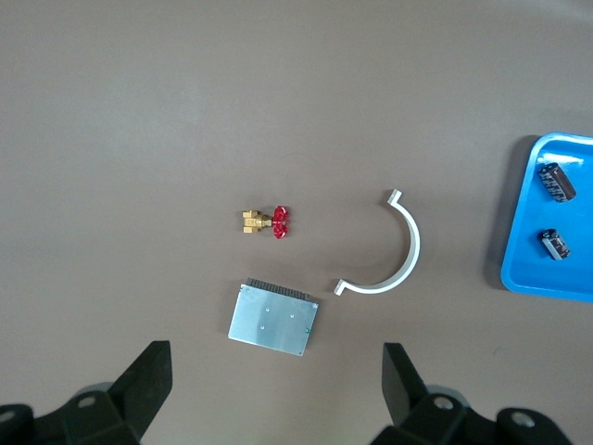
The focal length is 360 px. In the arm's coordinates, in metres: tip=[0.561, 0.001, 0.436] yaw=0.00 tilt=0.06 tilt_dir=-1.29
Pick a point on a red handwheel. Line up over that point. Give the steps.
Red handwheel: at (281, 222)
Where the gripper would land: (289, 226)
Error right in the image: about -0.012 m
Error up in the image: about 0.013 m
Image right, in the arm's axes = (cos(yaw), sin(yaw)) = (cos(0.00), sin(0.00)) = (1.000, 0.000)
Image up, in the arm's axes = (-sin(yaw), cos(yaw)) = (0.000, 1.000)
Move = error right * image right + error up * image up = -0.012 * (1.000, 0.000) + 0.013 * (0.000, 1.000) = (-0.012, 0.013) m
Target = tip + move = (0.561, 0.001) + (-0.012, 0.013) = (0.549, 0.014) m
Distance to move = sqrt((-0.012)^2 + 0.013^2) = 0.018 m
Lined up to begin with (within 0.02 m)? 0.018 < 0.02, so yes
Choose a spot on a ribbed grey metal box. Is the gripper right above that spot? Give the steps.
Ribbed grey metal box: at (274, 315)
Where the gripper would land: (289, 226)
Error right in the image: about -0.027 m
Error up in the image: about -0.143 m
Image right, in the arm's axes = (cos(yaw), sin(yaw)) = (cos(0.00), sin(0.00)) = (1.000, 0.000)
Image up, in the arm's axes = (-sin(yaw), cos(yaw)) = (0.000, 1.000)
Move = error right * image right + error up * image up = -0.027 * (1.000, 0.000) + (-0.143) * (0.000, 1.000) = (-0.027, -0.143) m
Target = tip + move = (0.561, 0.001) + (-0.027, -0.143) = (0.534, -0.142) m
Distance to move = sqrt((-0.027)^2 + (-0.143)^2) = 0.146 m
Lined up (within 0.02 m)? 0.146 >= 0.02, so no
